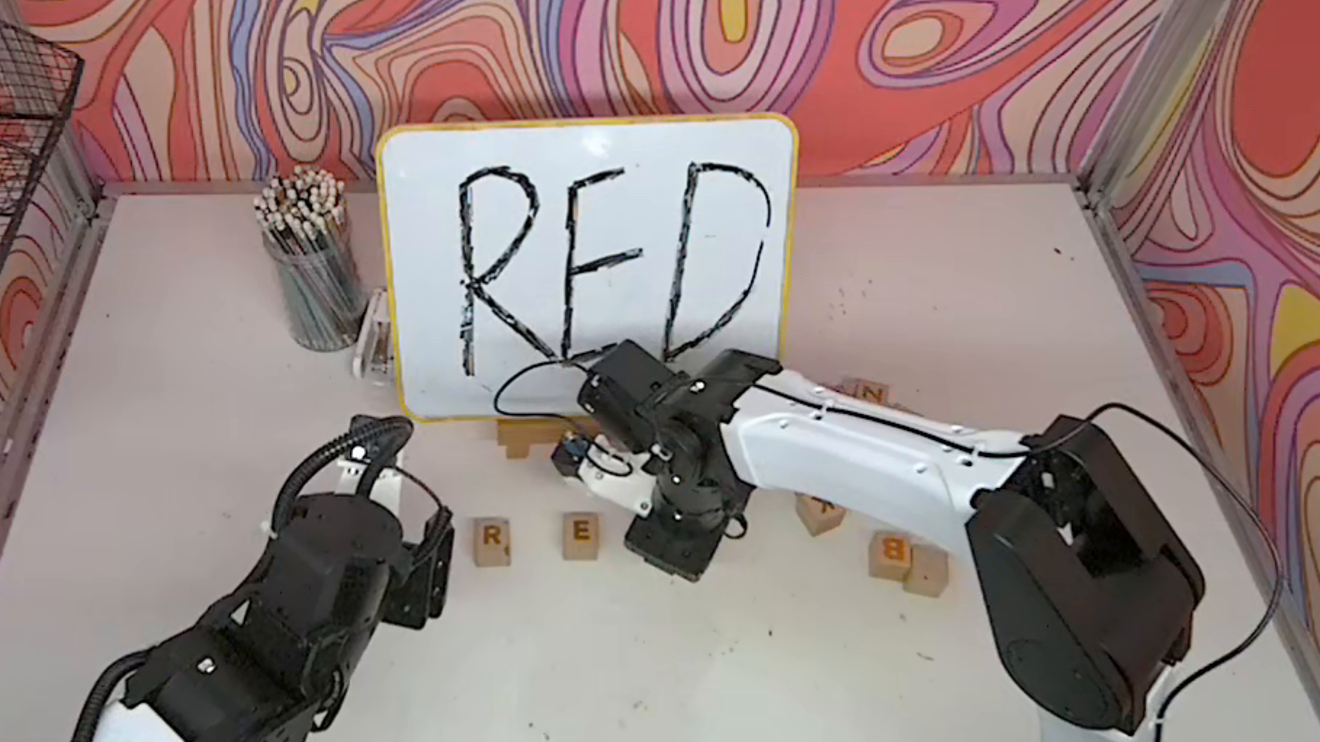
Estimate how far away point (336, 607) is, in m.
0.599
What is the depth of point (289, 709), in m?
0.581
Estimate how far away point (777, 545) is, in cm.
94.6
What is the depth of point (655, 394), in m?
0.751
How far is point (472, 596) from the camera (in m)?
0.932
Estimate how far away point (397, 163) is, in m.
0.871
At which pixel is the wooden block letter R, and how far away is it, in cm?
(493, 542), 91.8 cm
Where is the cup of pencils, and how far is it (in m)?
(304, 218), 0.947 m
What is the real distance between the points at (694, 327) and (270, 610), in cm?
46.8
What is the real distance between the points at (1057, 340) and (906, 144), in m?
0.283
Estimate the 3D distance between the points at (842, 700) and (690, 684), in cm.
12.3
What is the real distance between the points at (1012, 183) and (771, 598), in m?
0.634
